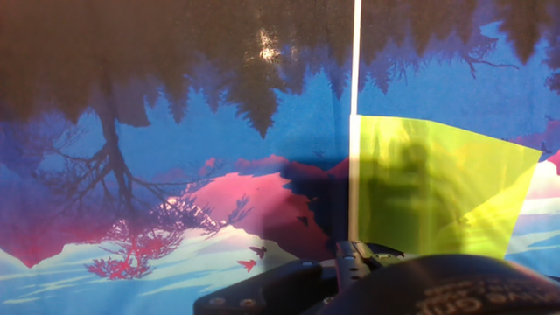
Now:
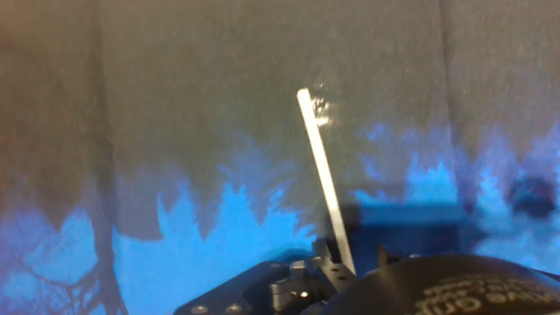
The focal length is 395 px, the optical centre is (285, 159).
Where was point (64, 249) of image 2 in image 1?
[81, 135]
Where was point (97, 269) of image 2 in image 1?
[106, 147]
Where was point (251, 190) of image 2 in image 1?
[207, 90]
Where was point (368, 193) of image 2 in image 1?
[281, 90]
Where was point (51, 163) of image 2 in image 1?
[64, 76]
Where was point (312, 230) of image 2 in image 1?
[248, 114]
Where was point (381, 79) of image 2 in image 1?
[286, 15]
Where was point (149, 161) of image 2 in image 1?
[135, 73]
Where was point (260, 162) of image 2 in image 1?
[211, 71]
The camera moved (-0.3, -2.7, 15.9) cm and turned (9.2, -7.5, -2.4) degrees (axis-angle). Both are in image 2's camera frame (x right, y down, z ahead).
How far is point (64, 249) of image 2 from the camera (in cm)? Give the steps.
Same point in image 1: (81, 135)
Lens distortion: small
With the camera's turn undone = (81, 135) rotated by (-9.2, 7.5, 2.4) degrees = (142, 191)
Disparity in x = 142 − 64 = 78 px
Pixels from centre = 142 − 285 = -143 px
Depth = (focal length × move right − pixels from centre × move ahead) ÷ disparity = (395 × (-0.3) − (-143) × 15.9) ÷ 78 = (-118.5 − (-2273.7)) ÷ 78 = 2155.2 ÷ 78 = 27.6 cm
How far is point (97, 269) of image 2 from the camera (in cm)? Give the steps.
Same point in image 1: (106, 147)
Lens distortion: small
With the camera's turn undone = (106, 147) rotated by (-9.2, 7.5, 2.4) degrees = (164, 204)
Disparity in x = 164 − 97 = 67 px
Pixels from centre = 164 − 285 = -121 px
Depth = (focal length × move right − pixels from centre × move ahead) ÷ disparity = (395 × (-0.3) − (-121) × 15.9) ÷ 67 = (-118.5 − (-1923.9)) ÷ 67 = 1805.4 ÷ 67 = 26.9 cm
